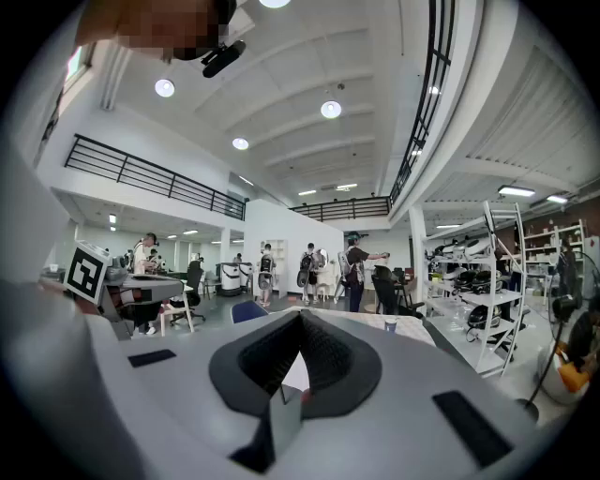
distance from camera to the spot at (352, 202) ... 19 ft
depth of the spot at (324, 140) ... 17 ft
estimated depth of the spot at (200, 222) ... 13 ft
